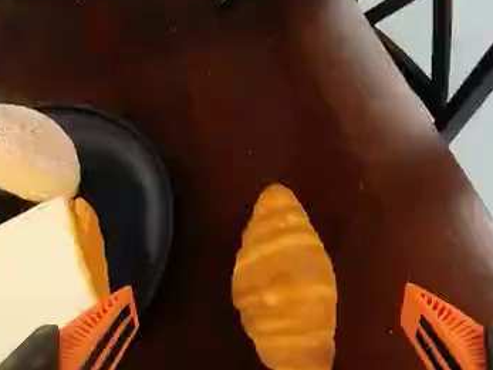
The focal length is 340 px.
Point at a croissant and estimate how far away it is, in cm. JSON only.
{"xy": [284, 289], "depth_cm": 20.5}
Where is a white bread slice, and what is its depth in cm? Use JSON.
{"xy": [7, 289], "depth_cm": 21.4}
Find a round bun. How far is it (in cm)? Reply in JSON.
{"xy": [16, 150], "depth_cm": 24.2}
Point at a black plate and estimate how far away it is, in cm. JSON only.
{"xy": [138, 191], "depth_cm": 28.1}
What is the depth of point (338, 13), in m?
0.36
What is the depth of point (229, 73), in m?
0.33
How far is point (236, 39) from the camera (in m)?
0.35
